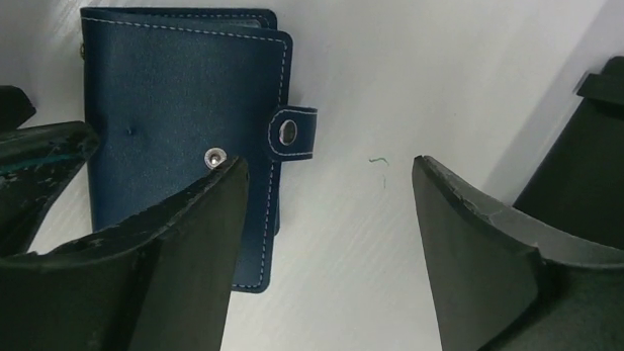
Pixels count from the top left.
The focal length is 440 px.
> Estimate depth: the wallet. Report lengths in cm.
The wallet lies at roughly 17 cm from the camera.
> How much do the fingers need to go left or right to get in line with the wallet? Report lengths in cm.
Measured left/right from the fingertips, the wallet sits 5 cm to the left.
